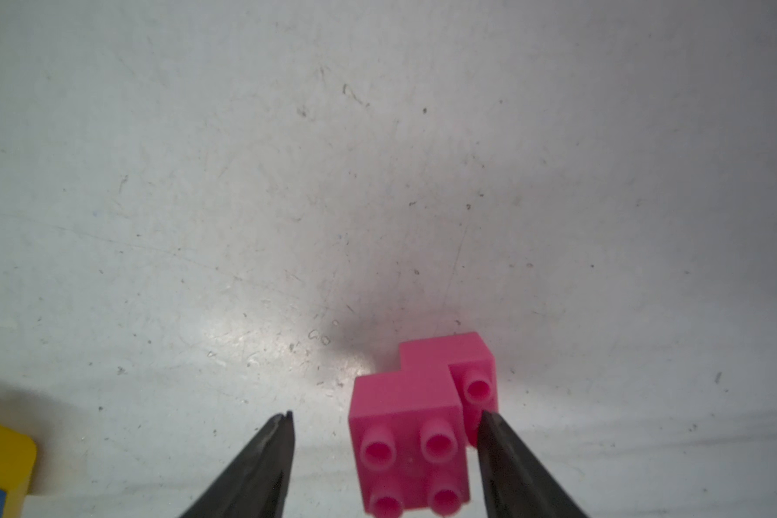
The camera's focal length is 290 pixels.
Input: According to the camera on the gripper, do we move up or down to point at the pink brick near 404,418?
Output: up
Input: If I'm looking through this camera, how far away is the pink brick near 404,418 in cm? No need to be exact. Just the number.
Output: 8
